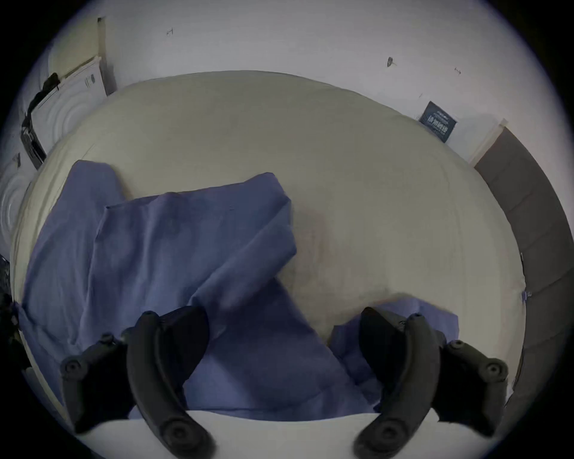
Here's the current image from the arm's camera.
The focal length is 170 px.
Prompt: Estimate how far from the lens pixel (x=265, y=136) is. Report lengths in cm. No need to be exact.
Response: 17 centimetres

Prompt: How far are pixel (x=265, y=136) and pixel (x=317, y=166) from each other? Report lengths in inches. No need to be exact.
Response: 3 inches

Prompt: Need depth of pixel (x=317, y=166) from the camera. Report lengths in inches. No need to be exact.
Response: 6 inches

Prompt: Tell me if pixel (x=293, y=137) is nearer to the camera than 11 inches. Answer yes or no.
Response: Yes

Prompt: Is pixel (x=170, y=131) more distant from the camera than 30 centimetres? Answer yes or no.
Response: No

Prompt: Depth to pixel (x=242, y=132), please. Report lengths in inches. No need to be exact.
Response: 7 inches

